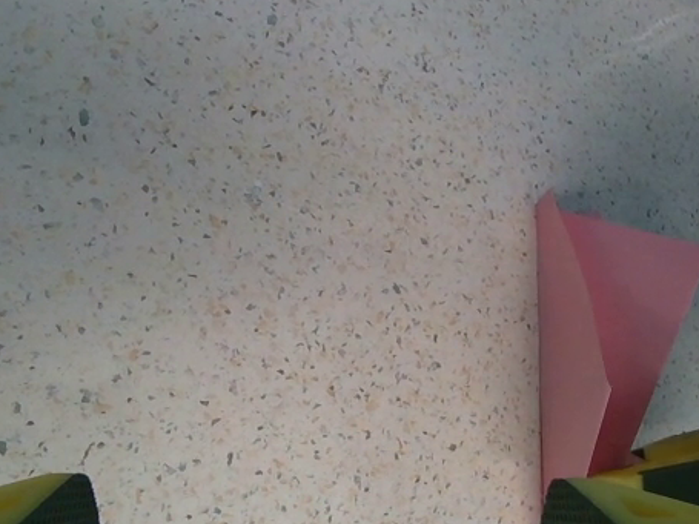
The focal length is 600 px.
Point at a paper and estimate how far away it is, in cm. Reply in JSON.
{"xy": [615, 283], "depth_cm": 29.6}
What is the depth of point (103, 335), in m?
0.19
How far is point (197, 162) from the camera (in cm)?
21.2
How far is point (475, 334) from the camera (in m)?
0.27
